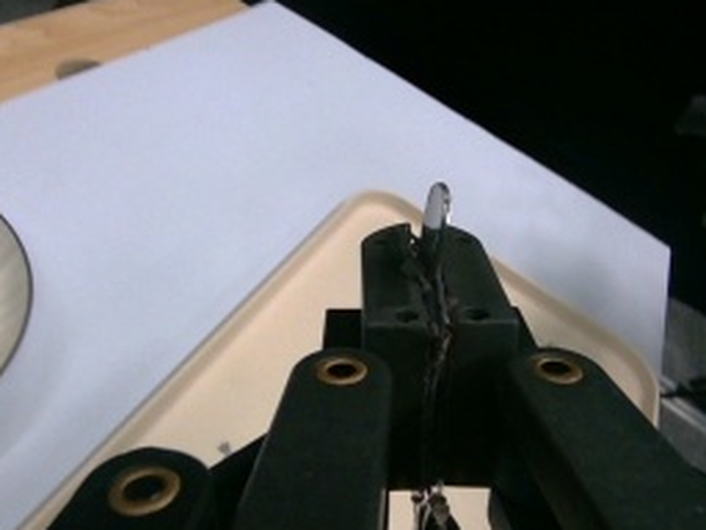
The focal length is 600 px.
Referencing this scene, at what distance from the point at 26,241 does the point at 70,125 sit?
0.367 ft

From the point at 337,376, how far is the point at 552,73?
45.58 inches

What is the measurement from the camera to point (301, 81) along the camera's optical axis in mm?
560

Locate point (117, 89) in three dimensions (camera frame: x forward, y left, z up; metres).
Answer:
(0.453, 0.179, 0.133)

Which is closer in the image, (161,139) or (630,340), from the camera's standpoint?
(161,139)

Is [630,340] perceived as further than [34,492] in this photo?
Yes

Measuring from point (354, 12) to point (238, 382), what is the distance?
1.14m

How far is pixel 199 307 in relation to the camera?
351 millimetres

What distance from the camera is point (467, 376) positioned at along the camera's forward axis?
81mm

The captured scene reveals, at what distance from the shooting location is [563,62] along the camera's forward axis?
108.4 cm

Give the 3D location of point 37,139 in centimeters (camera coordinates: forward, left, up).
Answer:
(39.0, 20.6, 8.2)

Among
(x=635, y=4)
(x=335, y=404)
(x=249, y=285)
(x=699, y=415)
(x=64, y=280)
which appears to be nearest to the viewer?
(x=335, y=404)

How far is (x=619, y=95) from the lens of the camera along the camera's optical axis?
41.80 inches

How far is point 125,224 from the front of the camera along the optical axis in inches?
14.57

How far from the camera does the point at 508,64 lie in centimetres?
114.3

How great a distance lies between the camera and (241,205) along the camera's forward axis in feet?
1.38

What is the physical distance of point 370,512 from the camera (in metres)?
0.05

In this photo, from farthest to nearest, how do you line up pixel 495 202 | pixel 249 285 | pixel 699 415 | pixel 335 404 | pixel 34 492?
pixel 699 415
pixel 495 202
pixel 249 285
pixel 34 492
pixel 335 404

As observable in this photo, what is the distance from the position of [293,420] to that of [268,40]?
582mm

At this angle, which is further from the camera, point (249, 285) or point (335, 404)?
point (249, 285)

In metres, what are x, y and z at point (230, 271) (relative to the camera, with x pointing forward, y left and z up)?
(0.377, 0.077, -0.004)

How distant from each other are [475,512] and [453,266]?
0.27 meters

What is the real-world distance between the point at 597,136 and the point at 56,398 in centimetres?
107.2
